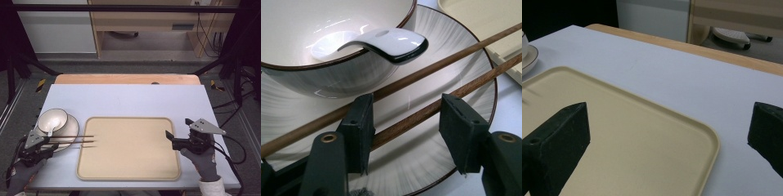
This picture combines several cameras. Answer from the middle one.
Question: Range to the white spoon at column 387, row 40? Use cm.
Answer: Roughly 7.0 centimeters.

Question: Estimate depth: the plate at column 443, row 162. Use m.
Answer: 0.104 meters, roughly.

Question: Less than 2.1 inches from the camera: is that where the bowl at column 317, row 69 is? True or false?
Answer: False.

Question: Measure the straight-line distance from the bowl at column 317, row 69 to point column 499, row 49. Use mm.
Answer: It comes to 170 millimeters.

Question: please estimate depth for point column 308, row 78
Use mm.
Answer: Close to 90 millimeters.

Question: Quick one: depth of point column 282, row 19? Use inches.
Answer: I'd say 5.2 inches.

